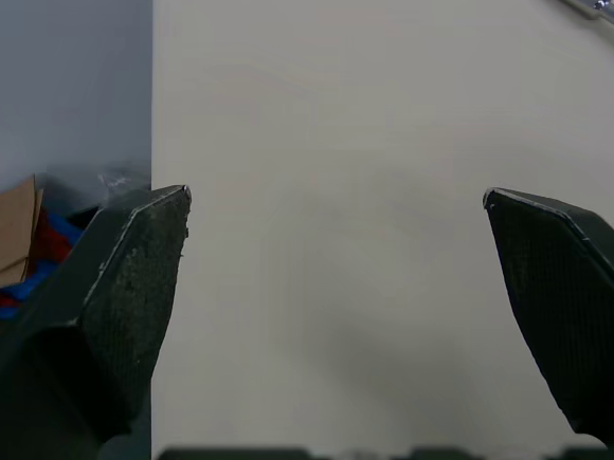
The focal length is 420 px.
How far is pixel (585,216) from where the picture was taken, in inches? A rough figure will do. 3 inches.
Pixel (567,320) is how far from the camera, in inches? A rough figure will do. 3 inches.
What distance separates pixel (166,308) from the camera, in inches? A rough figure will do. 3 inches.
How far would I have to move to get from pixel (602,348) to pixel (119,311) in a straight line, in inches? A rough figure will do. 3 inches.
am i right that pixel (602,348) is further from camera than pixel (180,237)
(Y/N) N.
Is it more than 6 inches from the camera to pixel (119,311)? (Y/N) N.
